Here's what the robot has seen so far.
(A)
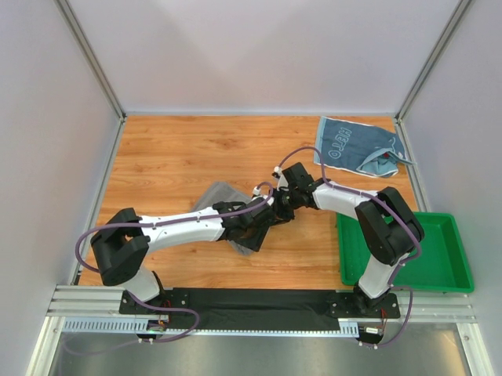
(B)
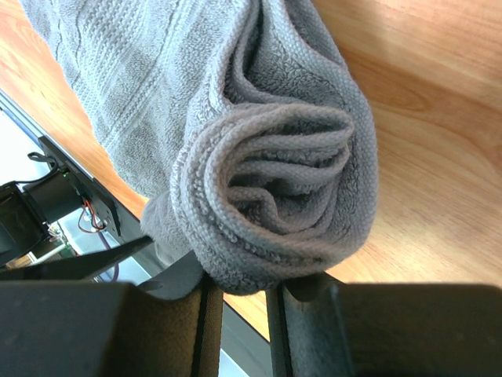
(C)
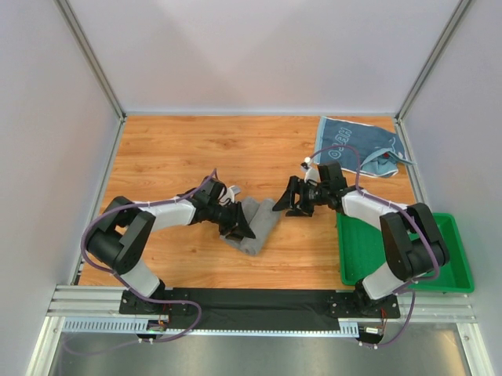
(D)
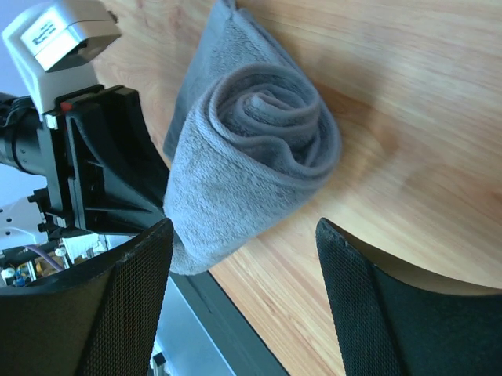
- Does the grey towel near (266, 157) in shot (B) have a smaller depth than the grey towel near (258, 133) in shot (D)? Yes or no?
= Yes
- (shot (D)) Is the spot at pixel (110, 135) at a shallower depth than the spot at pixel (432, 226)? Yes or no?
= No
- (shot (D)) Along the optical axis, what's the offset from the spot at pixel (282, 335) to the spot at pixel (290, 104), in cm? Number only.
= -12.4
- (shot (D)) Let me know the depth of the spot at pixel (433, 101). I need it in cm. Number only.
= 13.1
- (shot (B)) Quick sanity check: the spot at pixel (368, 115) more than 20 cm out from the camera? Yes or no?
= No
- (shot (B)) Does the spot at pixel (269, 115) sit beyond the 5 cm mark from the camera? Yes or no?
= Yes
